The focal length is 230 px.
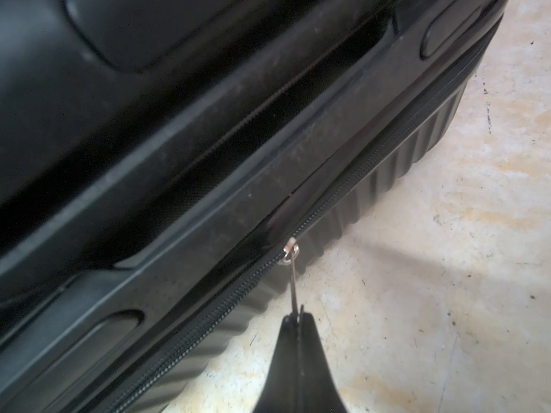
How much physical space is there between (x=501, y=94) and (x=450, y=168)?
0.107 m

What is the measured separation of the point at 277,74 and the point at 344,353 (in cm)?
18.0

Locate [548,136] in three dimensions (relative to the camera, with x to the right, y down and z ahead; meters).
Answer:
(0.246, -0.059, 0.188)

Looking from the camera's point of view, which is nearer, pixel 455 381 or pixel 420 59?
pixel 420 59

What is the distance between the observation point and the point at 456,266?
169 millimetres

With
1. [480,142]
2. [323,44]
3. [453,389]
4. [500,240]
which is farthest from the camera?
[480,142]

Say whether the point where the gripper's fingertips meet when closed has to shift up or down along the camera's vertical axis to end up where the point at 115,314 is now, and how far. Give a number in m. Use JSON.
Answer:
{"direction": "up", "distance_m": 0.018}

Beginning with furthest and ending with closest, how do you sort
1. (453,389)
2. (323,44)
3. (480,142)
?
(480,142)
(453,389)
(323,44)

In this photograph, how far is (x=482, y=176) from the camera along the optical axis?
0.192m

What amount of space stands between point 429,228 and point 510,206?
0.209ft

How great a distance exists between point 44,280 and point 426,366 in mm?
201

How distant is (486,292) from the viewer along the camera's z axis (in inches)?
6.10

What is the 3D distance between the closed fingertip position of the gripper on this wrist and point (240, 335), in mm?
127

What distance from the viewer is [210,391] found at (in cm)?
19.1

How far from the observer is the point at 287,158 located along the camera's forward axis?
0.257ft

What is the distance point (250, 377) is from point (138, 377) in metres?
0.108

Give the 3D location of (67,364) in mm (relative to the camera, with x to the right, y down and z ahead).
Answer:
(-62, 44, 75)

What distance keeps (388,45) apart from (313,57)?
28 millimetres

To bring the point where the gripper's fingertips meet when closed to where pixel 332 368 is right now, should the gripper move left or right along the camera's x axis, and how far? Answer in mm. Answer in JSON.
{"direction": "right", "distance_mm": 34}

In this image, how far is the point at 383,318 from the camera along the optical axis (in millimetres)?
171

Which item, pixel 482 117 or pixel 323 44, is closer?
pixel 323 44

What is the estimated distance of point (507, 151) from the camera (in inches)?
7.65

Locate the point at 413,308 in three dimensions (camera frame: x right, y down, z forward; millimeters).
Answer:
(104, 71, 167)

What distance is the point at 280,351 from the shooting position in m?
0.076

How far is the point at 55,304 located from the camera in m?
0.071

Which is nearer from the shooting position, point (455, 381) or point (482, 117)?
point (455, 381)

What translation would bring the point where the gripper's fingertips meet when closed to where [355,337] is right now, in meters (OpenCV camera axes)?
(0.053, 0.043, 0.077)
